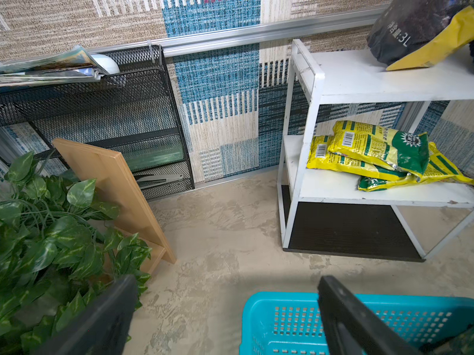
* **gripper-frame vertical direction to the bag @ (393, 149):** Down.
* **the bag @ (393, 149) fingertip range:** 37 centimeters.
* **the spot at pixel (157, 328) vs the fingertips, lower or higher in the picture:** Lower.
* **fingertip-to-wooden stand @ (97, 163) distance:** 30 centimeters.
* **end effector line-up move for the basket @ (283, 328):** Right: 9 centimeters, then down: 29 centimeters.
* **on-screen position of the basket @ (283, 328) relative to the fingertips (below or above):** Below.
